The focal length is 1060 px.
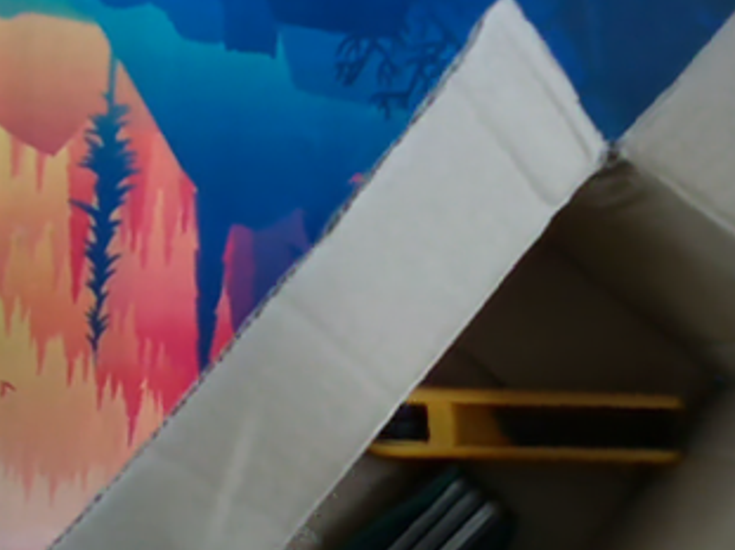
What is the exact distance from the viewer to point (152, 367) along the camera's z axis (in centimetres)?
40.5

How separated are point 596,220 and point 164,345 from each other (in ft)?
0.548

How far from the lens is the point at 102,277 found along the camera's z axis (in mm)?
405

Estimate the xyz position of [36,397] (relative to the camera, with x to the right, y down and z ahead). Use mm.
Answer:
(-125, 46, 399)

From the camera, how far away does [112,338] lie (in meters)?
0.404

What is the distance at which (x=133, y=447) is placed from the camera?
0.402m

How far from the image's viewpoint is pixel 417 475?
0.408m

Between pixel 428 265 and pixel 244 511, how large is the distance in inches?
2.94

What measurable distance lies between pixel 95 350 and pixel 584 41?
0.225 meters

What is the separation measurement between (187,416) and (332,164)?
7.71 inches

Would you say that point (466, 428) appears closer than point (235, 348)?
No

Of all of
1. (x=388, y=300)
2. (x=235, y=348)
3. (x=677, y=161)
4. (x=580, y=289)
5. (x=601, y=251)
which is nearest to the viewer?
(x=235, y=348)

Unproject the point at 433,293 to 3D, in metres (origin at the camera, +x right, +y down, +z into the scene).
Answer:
(0.016, 0.005, 0.266)

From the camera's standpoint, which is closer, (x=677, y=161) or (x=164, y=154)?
(x=677, y=161)

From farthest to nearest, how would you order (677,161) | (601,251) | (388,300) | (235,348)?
1. (601,251)
2. (677,161)
3. (388,300)
4. (235,348)

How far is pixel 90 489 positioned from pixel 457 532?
13.9 centimetres

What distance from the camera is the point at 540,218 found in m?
0.282

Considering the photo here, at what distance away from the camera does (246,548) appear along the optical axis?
0.843 feet

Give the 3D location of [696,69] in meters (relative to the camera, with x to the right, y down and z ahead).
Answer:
(0.080, -0.050, 0.269)

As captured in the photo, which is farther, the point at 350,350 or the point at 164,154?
the point at 164,154

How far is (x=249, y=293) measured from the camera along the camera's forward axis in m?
0.410

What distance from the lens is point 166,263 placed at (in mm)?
408

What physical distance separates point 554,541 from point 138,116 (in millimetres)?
228
